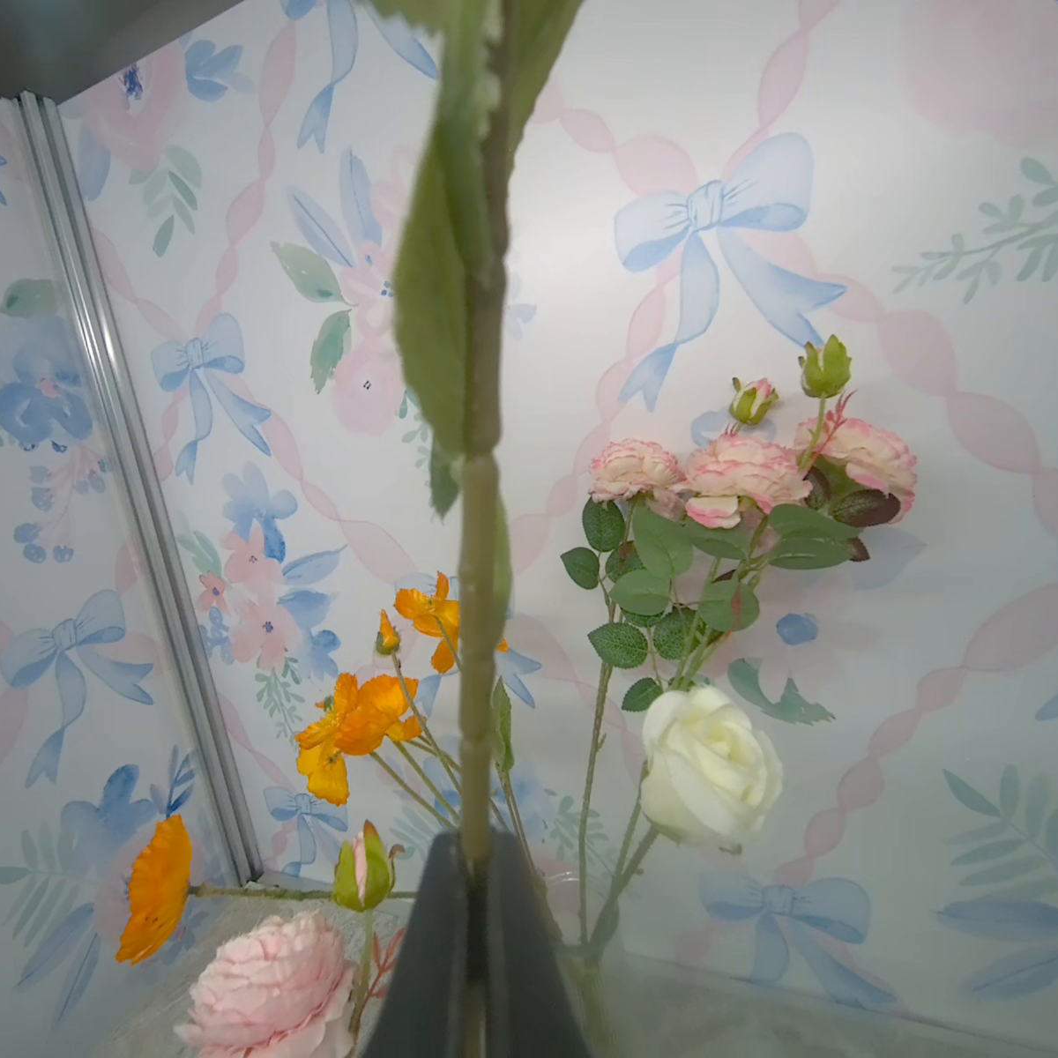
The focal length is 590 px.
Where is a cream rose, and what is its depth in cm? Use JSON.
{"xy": [711, 773], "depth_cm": 21.8}
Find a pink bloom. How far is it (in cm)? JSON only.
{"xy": [270, 997], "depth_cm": 22.7}
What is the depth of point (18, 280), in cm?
65.3
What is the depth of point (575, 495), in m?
0.554
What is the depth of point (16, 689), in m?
0.626
